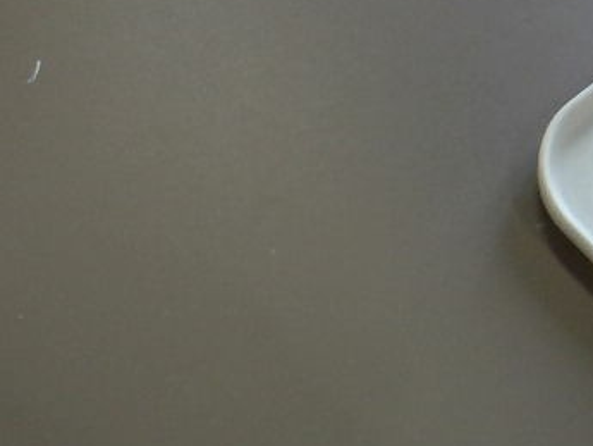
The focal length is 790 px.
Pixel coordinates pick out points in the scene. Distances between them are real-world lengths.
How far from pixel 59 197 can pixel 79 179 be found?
0.01m

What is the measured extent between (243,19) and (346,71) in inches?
1.92

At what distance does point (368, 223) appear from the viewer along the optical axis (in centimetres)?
29.3

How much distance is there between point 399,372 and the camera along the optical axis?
0.27 m

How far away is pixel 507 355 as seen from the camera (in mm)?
271

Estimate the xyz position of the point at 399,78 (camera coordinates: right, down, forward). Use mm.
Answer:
(40, -56, 317)

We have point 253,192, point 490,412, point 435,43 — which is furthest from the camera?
point 435,43

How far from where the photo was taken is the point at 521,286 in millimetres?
281

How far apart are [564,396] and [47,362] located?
0.584 ft

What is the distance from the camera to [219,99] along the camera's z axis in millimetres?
316

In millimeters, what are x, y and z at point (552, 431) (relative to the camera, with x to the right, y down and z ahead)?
(85, 69, 261)

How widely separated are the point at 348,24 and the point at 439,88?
46 millimetres

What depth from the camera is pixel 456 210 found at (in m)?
0.29

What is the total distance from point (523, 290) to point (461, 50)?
3.97 inches

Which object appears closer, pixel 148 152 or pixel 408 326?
pixel 408 326

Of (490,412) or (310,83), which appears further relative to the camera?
(310,83)

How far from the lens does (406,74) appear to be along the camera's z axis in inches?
12.48

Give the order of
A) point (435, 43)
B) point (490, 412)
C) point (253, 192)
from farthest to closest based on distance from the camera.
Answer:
point (435, 43) → point (253, 192) → point (490, 412)

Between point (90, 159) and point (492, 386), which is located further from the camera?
point (90, 159)

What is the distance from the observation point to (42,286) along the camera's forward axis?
0.29 meters

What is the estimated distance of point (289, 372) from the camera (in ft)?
0.89

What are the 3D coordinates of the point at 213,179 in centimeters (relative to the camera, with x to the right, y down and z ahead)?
(-3.1, -1.6, 30.2)

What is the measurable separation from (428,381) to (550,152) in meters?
0.09
